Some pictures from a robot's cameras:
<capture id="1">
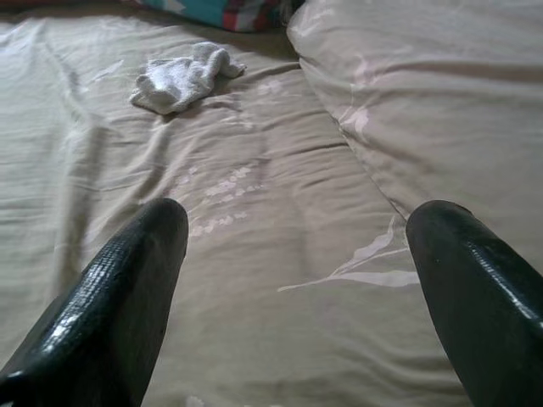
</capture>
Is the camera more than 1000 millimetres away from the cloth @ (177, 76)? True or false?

false

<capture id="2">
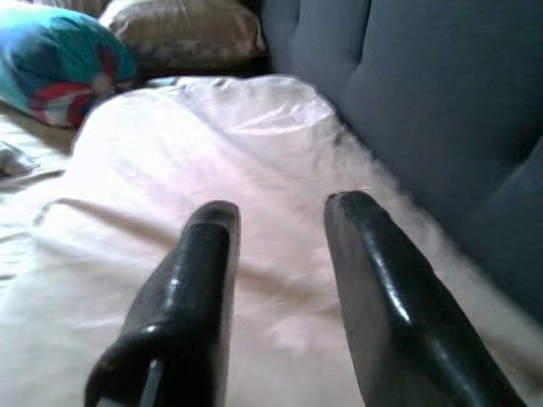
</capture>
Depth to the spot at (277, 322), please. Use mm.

approximately 203 millimetres

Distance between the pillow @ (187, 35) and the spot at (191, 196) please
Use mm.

approximately 665 millimetres

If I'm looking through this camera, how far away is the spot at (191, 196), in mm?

approximately 295 millimetres

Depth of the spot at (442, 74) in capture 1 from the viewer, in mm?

approximately 348 millimetres

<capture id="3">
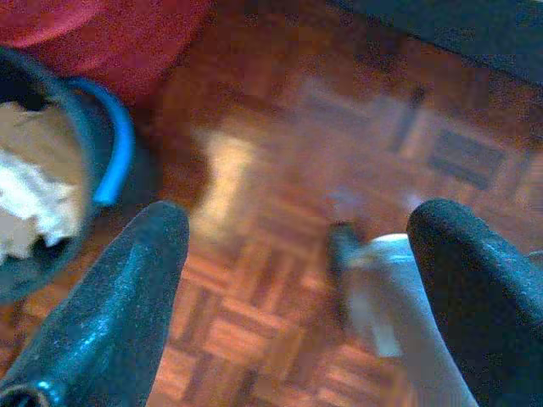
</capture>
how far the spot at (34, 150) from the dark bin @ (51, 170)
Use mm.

approximately 35 millimetres

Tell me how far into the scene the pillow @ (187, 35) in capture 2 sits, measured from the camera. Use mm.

approximately 812 millimetres

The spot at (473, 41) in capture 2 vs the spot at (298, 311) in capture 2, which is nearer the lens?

the spot at (298, 311) in capture 2

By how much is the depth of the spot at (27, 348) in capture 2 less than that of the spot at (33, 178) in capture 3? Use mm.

326 millimetres

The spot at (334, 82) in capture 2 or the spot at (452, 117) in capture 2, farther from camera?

the spot at (334, 82) in capture 2

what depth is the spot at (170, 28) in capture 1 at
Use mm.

approximately 726 millimetres

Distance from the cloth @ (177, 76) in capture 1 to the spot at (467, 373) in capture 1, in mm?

approximately 608 millimetres

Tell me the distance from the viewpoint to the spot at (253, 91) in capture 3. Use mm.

approximately 646 millimetres

